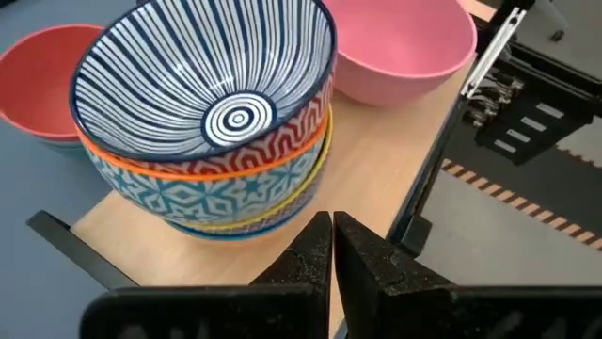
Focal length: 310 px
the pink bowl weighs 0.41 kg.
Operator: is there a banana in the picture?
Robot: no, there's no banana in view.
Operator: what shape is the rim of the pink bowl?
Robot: round
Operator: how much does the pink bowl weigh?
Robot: 0.41 kg
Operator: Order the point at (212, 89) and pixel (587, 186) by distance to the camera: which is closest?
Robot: The point at (212, 89)
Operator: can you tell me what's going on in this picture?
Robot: a gripper is pointed at a stack of colorful patterned bowls on a light wood-look surface, with a pink bowl and a reddish bowl nearby.
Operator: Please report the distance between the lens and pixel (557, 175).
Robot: ~1682 mm
